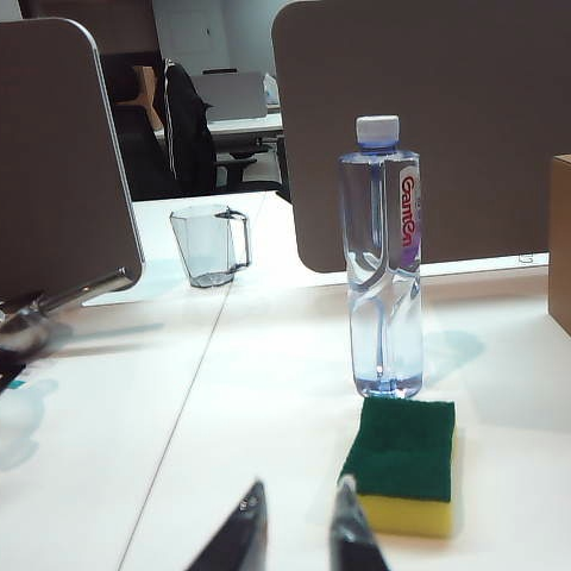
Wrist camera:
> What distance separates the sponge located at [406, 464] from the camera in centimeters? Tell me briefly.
I'd say 34.8 centimeters.
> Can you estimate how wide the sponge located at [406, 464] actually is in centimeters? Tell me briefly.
Roughly 6.9 centimeters.
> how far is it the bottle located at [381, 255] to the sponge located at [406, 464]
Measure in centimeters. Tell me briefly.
Just about 15.5 centimeters.
